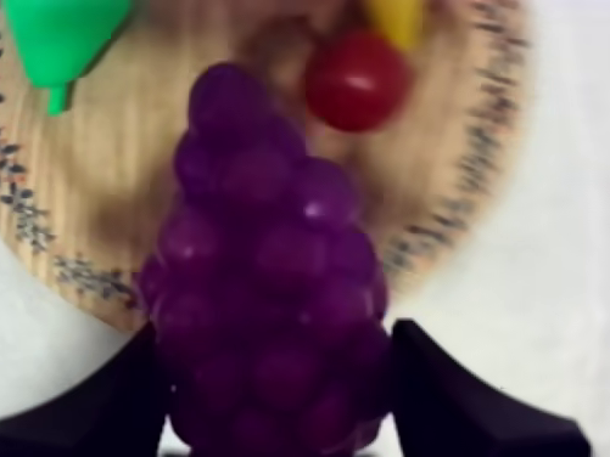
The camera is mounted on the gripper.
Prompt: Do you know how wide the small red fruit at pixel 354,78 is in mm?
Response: approx. 40 mm

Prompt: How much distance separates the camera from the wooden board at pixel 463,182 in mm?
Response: approx. 229 mm

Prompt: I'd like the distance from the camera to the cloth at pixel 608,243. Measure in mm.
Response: approx. 263 mm

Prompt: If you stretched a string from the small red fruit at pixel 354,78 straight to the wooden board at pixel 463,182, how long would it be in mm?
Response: approx. 86 mm

